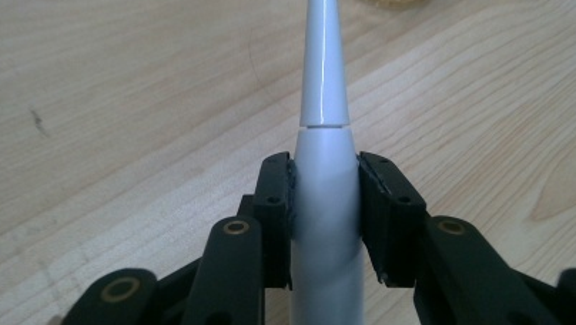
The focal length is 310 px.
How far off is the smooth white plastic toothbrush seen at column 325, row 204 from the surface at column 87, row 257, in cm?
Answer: 11.2 centimeters.
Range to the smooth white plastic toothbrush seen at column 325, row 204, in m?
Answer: 0.090 meters.
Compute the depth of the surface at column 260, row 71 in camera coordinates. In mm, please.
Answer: 162 millimeters.
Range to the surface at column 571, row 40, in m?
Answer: 0.182 meters.
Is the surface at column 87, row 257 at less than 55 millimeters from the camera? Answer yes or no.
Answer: No.
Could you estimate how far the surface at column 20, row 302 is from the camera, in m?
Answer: 0.129 meters.
